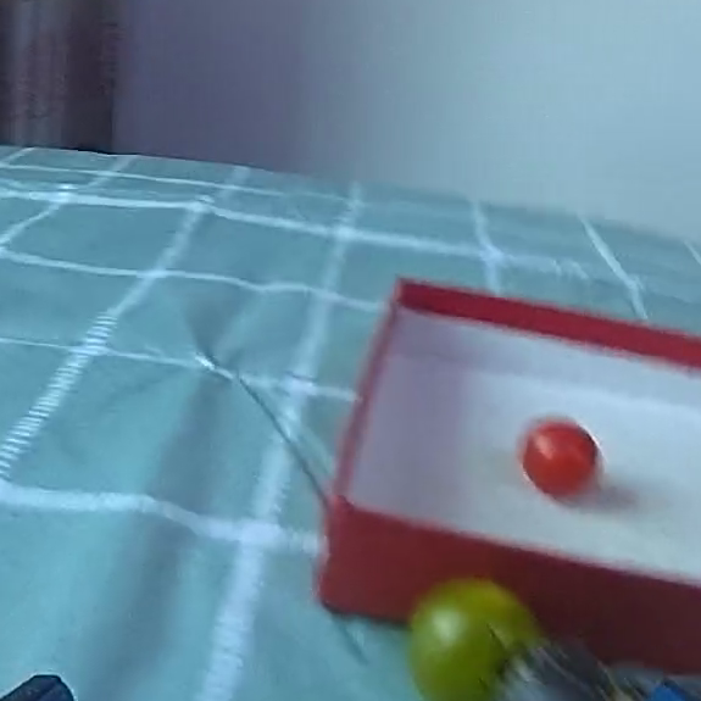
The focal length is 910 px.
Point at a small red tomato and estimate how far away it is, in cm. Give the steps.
Location: (556, 455)
Edge pixels: (559, 419), (559, 496)
Size in pixels = 496 - 419 = 77 px
Actual size: about 2.6 cm
Distance from the camera = focal length * actual size / size in pixels = 910 * 2.6 / 77 = 30.7 cm
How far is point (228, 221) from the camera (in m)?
0.529
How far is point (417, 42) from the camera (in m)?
1.137
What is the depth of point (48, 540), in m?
0.248
